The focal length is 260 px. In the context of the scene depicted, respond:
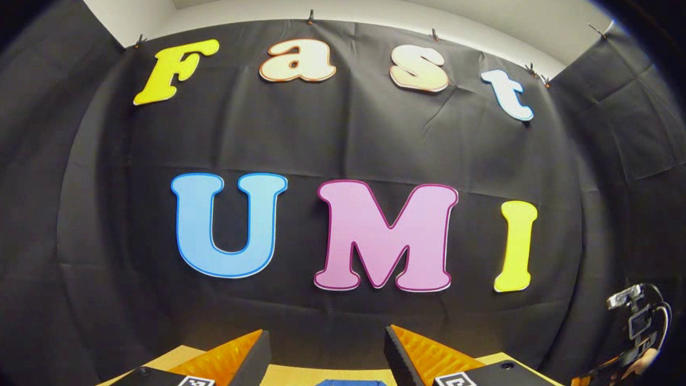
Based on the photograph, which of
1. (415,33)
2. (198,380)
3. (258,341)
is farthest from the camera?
(415,33)

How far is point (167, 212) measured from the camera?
604 millimetres

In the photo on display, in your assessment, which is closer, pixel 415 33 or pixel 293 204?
pixel 293 204

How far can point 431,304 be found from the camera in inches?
23.58

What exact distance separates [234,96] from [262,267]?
563 mm

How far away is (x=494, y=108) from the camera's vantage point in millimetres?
692

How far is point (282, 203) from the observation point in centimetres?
64.0

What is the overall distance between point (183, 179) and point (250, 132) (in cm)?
24.4

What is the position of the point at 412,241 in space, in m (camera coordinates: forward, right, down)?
(0.614, 0.177, 0.134)

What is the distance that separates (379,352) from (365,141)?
26.39 inches

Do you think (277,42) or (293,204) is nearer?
(293,204)

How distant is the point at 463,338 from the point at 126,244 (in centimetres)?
109.9

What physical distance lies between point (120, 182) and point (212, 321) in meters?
0.591

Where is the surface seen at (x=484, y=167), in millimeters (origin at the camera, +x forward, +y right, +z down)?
(651, 406, -91)

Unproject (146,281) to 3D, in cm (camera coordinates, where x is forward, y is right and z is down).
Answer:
(59.2, -63.1, 30.8)

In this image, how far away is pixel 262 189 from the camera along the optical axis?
24.93 inches

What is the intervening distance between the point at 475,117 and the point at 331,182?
1.649ft

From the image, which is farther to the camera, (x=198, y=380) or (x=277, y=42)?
(x=277, y=42)

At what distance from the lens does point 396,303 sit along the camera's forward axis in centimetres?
60.1

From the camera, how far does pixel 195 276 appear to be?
1.980 feet

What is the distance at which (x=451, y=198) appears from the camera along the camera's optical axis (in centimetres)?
63.0

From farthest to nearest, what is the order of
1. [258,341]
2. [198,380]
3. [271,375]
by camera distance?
[271,375] → [258,341] → [198,380]

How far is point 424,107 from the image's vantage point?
0.688m
